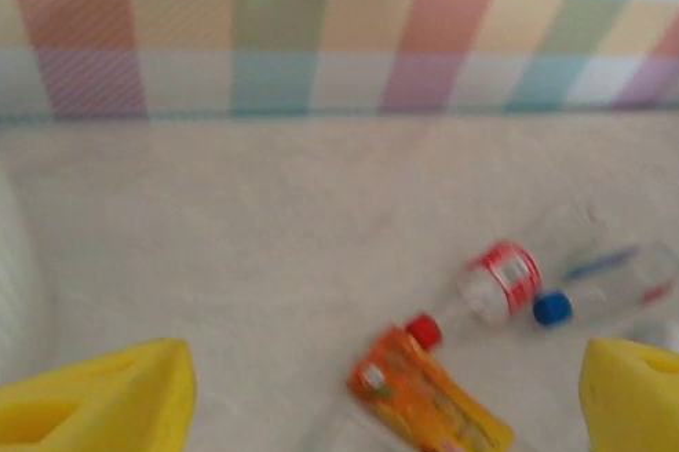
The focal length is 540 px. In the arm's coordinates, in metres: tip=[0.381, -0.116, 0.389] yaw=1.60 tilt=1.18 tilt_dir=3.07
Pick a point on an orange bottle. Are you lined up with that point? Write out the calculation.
Orange bottle: pixel (426, 416)
Where the gripper would land if it went straight down: below the image
Gap right in the image ~ 0.106 m
Gap up in the image ~ 0.084 m
Image right, in the arm's axes = (cos(yaw), sin(yaw)) = (cos(1.60), sin(1.60)) = (-0.029, 1.000)
Image up, in the arm's axes = (-sin(yaw), cos(yaw)) = (-1.000, -0.029)
Move = gap right * image right + gap up * image up = 0.106 * (-0.029, 1.000) + 0.084 * (-1.000, -0.029) = (-0.087, 0.104) m
Goal = tip + move = (0.381, -0.116) + (-0.087, 0.104) = (0.294, -0.012) m
Length of the move = sqrt((-0.087)**2 + 0.104**2) = 0.136 m
Lined up (within 0.02 m)? 0.136 >= 0.02, so no
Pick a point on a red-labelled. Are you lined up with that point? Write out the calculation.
Red-labelled: pixel (502, 279)
Where the gripper would land if it went straight down: below the image
Gap right in the image ~ 0.177 m
Gap up in the image ~ 0.197 m
Image right, in the arm's axes = (cos(yaw), sin(yaw)) = (cos(1.60), sin(1.60)) = (-0.029, 1.000)
Image up, in the arm's axes = (-sin(yaw), cos(yaw)) = (-1.000, -0.029)
Move = gap right * image right + gap up * image up = 0.177 * (-0.029, 1.000) + 0.197 * (-1.000, -0.029) = (-0.202, 0.171) m
Goal = tip + move = (0.381, -0.116) + (-0.202, 0.171) = (0.179, 0.055) m
Length of the move = sqrt((-0.202)**2 + 0.171**2) = 0.265 m
Lined up (within 0.02 m)? 0.265 >= 0.02, so no
